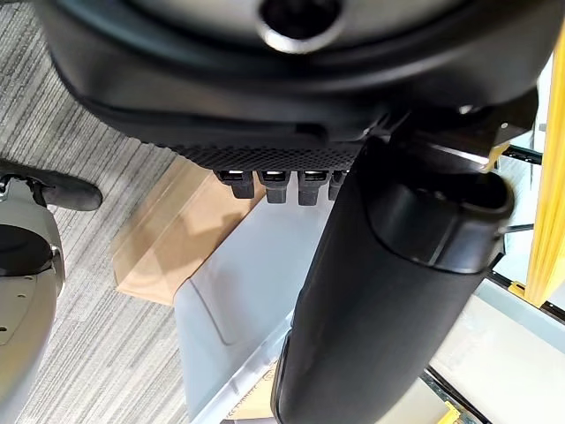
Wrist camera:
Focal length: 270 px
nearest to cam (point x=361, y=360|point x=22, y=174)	Point x=361, y=360
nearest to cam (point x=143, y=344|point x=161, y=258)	Point x=161, y=258
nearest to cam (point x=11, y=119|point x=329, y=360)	Point x=329, y=360
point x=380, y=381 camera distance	6.6 cm
